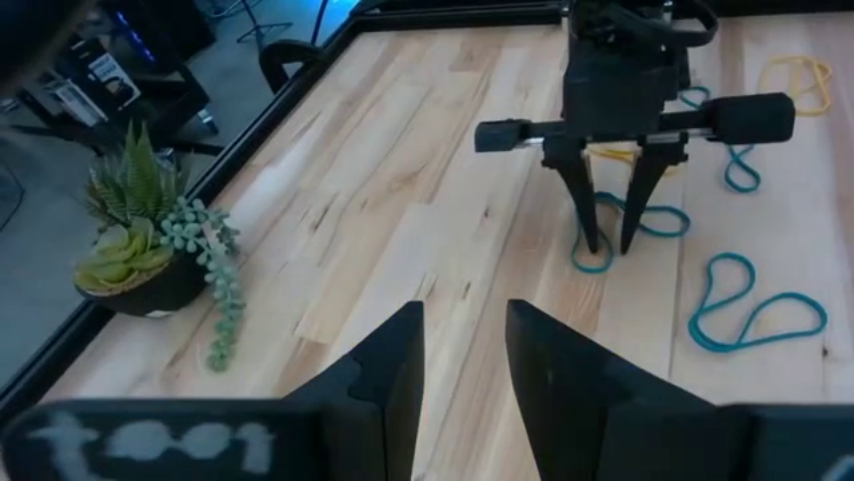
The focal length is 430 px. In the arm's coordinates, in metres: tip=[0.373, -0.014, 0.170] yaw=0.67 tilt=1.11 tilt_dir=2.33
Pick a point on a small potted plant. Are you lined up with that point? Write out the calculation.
Small potted plant: at (152, 262)
Going straight down, the gripper lands: below the image
Error right in the image ≈ -0.246 m
Error up in the image ≈ 0.153 m
Image right, in the arm's axes = (cos(yaw), sin(yaw)) = (cos(0.67), sin(0.67)) = (0.784, 0.621)
Image up, in the arm's axes = (-sin(yaw), cos(yaw)) = (-0.621, 0.784)
Move = error right * image right + error up * image up = -0.246 * (0.784, 0.621) + 0.153 * (-0.621, 0.784) = (-0.288, -0.033) m
Goal = tip + move = (0.373, -0.014) + (-0.288, -0.033) = (0.085, -0.047) m
Distance to move = sqrt((-0.288)^2 + (-0.033)^2) = 0.290 m
Lined up (within 0.02 m)? 0.290 >= 0.02, so no
